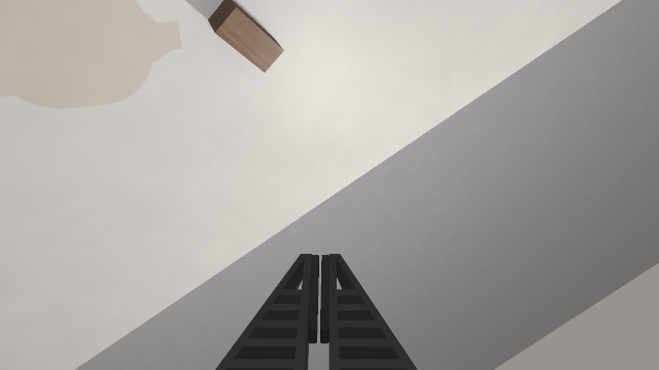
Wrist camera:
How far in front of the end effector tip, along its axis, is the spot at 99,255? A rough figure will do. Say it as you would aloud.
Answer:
twenty-five centimetres
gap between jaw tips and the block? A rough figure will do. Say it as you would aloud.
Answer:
twenty-six centimetres
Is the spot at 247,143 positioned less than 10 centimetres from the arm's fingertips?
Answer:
no
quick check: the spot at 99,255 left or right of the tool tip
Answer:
left
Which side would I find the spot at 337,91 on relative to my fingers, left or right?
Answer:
right
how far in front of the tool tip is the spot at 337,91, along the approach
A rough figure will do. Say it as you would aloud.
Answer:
thirty-three centimetres
